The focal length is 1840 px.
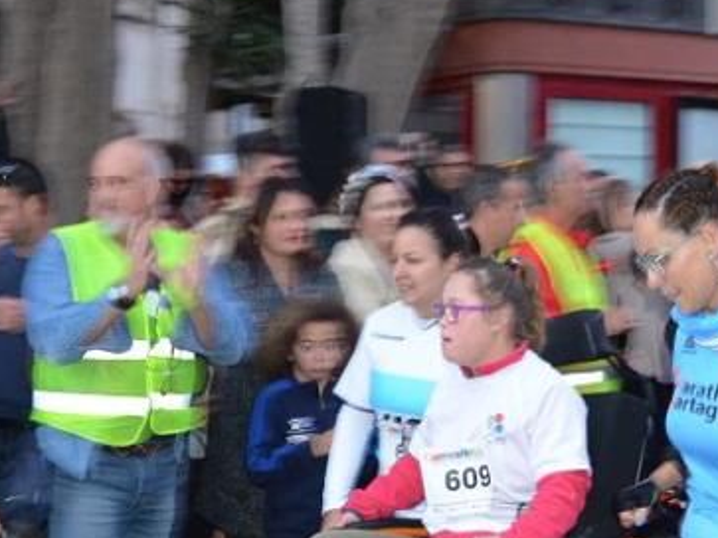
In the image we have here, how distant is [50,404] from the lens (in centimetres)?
545

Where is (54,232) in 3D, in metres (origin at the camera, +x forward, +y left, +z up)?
(5.37, 0.88, 0.11)

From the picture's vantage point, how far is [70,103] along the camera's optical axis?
330 inches

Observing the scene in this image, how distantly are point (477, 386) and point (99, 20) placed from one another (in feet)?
13.2

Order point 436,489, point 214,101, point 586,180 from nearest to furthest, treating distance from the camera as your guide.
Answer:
point 436,489 < point 586,180 < point 214,101

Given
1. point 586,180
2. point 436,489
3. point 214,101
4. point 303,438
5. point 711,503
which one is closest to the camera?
point 711,503

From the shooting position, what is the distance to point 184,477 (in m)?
5.74

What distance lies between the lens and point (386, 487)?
5140 millimetres

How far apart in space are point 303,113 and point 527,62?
4.93m

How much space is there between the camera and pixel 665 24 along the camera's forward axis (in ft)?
46.6

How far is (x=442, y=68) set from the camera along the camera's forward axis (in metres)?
13.8

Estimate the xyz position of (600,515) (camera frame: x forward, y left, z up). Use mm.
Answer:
(5169, -685, -698)

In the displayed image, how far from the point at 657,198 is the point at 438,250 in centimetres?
139

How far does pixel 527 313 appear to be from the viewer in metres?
5.02

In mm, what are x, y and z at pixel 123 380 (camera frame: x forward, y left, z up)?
(5443, 696, -332)

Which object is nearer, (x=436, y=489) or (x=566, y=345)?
(x=436, y=489)

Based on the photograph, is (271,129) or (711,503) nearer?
(711,503)

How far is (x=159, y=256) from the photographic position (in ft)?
17.8

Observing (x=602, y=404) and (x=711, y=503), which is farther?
(x=602, y=404)

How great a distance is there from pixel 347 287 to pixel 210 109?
30.0ft

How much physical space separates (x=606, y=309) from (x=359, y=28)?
3.00 meters

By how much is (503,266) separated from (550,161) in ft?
8.25

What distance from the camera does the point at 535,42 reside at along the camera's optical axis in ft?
43.8
